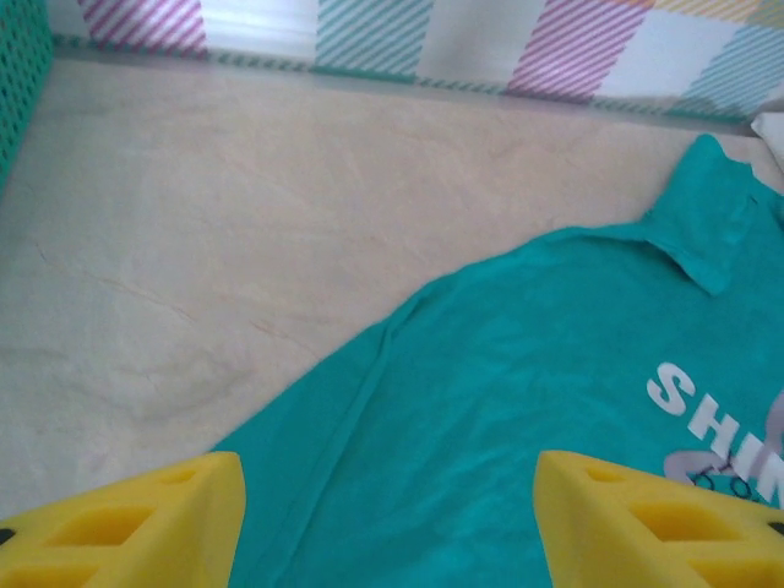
Say the depth of the basket located at (26, 37). Use m. Round it. Just the number.
0.30
Measure the gap from the fingertips to the teal cloth located at (390, 464). Use m. Round it. Just the number.
0.17
how far is the basket located at (26, 37) off the gripper line vertically in the hand cam
Use m. Round it.
up 0.09
The gripper must shift which way to line up with the basket located at (26, 37), left or right?
left
